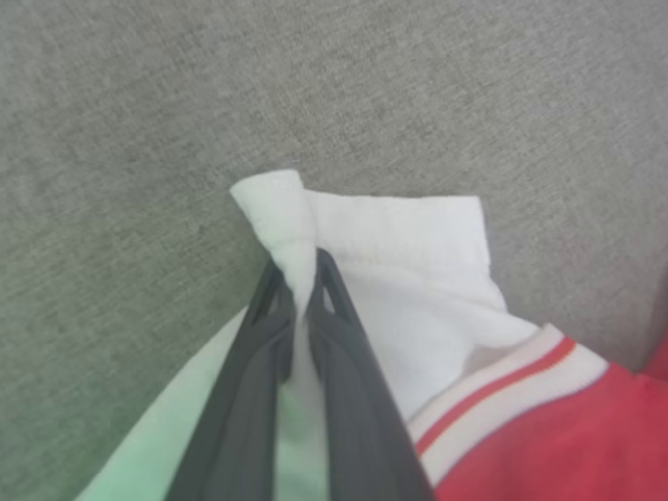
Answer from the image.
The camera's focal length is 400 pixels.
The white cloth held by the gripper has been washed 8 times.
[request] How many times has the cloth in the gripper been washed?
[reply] It has been washed 8 times.
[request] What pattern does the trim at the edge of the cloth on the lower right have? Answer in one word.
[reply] Striped
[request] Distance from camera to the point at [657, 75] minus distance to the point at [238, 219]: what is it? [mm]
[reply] 45 millimetres.
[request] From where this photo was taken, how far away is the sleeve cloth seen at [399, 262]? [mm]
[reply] 113 millimetres.
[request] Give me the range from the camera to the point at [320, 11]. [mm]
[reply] 111 millimetres.
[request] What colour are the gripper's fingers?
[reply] The gripper's fingers are dark grey.
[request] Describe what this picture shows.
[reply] A gripper with two dark fingers is pinching a white cloth over a grey fabric surface, with a red cloth with a striped trim beside it.
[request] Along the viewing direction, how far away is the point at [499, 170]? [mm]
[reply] 128 millimetres.
